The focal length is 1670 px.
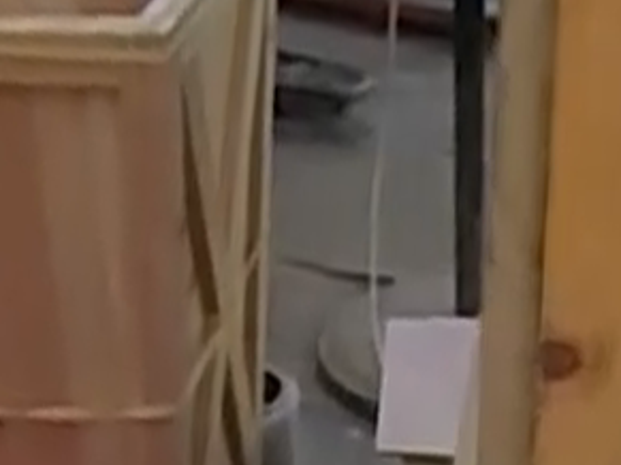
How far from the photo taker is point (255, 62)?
0.912 m

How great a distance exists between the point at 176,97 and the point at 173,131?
0.019 metres

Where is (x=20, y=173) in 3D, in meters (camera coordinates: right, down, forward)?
(-0.141, -0.029, 0.807)

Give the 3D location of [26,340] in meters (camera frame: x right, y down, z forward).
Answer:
(-0.146, 0.055, 0.849)

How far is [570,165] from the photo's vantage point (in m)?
0.465

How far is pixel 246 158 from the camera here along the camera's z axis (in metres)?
0.959

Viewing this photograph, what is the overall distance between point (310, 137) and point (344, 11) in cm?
46.2

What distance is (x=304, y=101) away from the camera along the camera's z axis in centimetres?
246.1

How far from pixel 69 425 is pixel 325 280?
1289mm

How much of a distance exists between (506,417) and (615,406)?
48 mm

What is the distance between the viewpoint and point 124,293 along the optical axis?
0.834 meters

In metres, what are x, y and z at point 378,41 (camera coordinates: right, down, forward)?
(0.108, -0.304, 2.695)

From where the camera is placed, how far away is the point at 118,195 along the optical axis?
80.5cm

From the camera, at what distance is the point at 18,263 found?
83.2 centimetres

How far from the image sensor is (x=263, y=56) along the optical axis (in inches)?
35.39

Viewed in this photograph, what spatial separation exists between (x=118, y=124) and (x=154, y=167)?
0.027 meters

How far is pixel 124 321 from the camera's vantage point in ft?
2.754
